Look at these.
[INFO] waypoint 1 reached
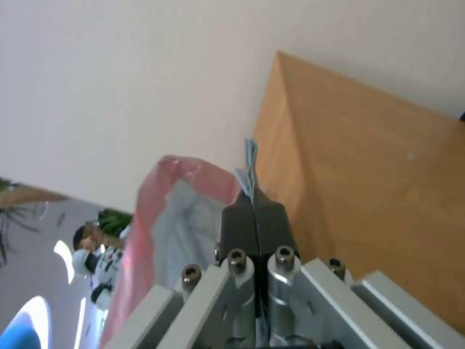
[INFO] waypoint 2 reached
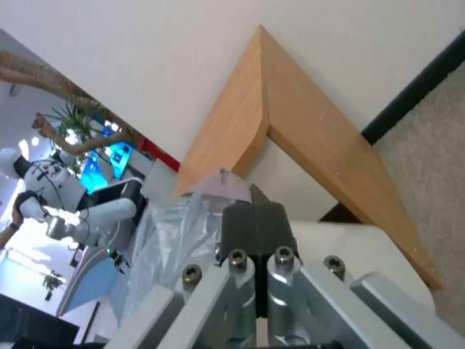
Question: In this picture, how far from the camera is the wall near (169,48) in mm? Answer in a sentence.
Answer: That's 621 mm.

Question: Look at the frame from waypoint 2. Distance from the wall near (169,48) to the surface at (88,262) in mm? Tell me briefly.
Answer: Around 5397 mm, point to point.

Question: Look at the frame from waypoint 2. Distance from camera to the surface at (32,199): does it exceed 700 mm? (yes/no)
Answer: yes

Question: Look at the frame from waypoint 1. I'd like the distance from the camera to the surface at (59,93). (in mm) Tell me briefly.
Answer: Close to 475 mm.

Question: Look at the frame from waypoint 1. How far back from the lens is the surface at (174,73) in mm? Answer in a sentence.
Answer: It's about 450 mm away.

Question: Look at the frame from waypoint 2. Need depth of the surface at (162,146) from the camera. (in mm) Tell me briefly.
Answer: 777 mm, roughly.

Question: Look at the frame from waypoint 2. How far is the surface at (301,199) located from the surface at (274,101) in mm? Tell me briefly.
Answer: 123 mm or so.

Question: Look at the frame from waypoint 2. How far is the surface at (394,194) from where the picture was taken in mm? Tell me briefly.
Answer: Estimated at 573 mm.

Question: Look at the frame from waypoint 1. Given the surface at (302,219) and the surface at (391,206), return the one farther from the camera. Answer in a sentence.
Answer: I think the surface at (391,206).

